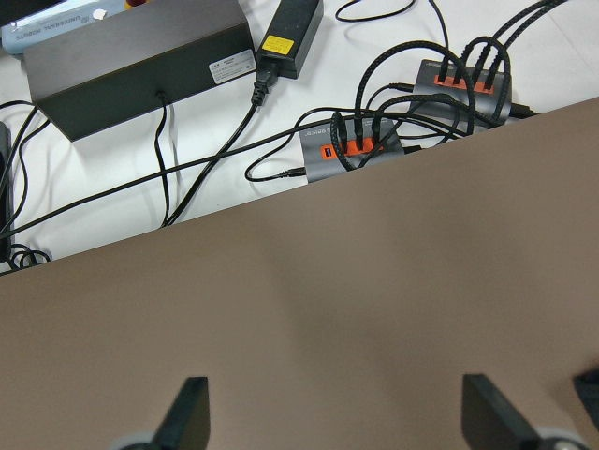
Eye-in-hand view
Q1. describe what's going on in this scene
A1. the camera looks down over a plain brown surface, with gripper fingers poking in at the bottom. behind it is a white area with a dark box, a power adapter and two grey hubs with orange ports, all tangled up in black cables.

Q2. How far would I have to move to get from pixel 23,44 to pixel 588,30 in a straight line? Measure in cm.
A2. 64.2

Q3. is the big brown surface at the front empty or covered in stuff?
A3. it's mostly empty, with just a dark object at the right edge besides the gripper.

Q4. Is pixel 61,417 or the black box at 140,57 the nearer one?
A4. pixel 61,417

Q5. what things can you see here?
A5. there's a brown surface, black cables, two grey hubs with orange ports, a power adapter, a big dark box, part of a light blue item and the gripper's fingers.

